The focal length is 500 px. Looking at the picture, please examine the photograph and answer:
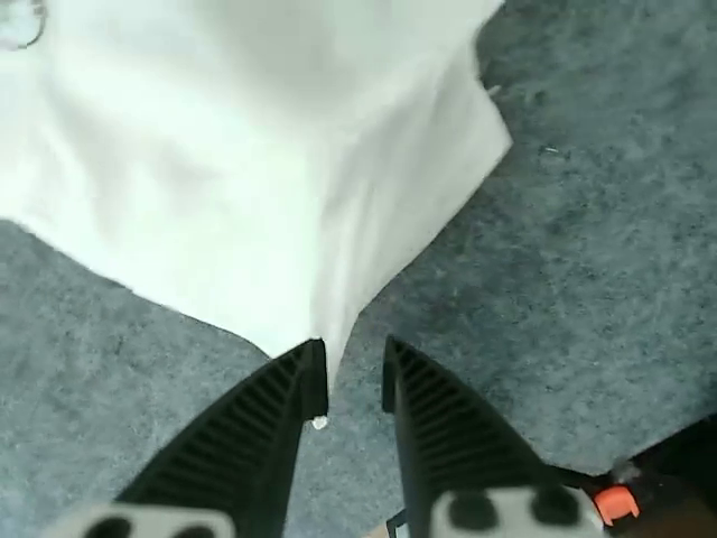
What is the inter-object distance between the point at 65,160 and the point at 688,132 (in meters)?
0.224

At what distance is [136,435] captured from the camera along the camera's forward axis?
23.4 cm

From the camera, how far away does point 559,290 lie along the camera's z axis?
0.208 m

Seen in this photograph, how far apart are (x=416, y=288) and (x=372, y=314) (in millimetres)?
21

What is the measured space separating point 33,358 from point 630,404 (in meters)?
0.266

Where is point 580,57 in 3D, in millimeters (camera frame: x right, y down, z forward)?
(76, -72, 173)

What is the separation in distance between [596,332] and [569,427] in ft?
0.171

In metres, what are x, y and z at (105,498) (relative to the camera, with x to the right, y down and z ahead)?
(-0.123, 0.112, 0.250)

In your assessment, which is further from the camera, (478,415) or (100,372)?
(100,372)

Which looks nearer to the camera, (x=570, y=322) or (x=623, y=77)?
(x=623, y=77)

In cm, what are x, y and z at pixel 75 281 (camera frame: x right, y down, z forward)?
(-11.2, 0.5, 20.2)

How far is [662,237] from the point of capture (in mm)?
199

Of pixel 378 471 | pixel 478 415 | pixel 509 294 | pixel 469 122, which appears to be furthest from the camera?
pixel 378 471

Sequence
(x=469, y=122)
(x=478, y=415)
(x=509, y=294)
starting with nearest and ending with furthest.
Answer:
(x=478, y=415) → (x=469, y=122) → (x=509, y=294)

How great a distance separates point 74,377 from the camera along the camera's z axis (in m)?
0.221

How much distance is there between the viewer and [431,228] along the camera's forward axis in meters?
0.190

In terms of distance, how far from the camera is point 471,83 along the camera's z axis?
0.564ft

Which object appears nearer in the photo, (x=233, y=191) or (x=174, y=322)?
(x=233, y=191)

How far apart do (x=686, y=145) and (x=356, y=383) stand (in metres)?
0.159

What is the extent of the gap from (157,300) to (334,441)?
4.04 inches

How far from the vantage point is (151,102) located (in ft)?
0.555

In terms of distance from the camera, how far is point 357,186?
175 millimetres

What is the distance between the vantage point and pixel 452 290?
0.207 metres
